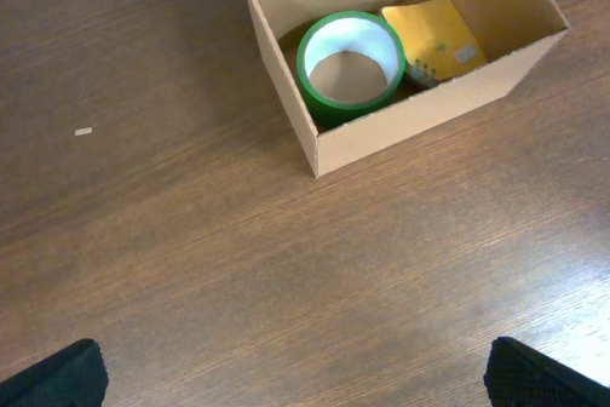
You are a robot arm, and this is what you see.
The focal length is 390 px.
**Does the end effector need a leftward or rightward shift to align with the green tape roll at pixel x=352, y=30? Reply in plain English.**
Right, judging by the image.

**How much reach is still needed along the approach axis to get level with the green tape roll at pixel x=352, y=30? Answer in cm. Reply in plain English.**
31.8 cm more.

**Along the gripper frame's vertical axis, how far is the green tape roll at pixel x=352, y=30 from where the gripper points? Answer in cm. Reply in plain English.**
Jog 6.9 cm up.

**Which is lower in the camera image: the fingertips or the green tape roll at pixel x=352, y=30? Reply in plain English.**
In the camera image, the fingertips appear lower than the green tape roll at pixel x=352, y=30.

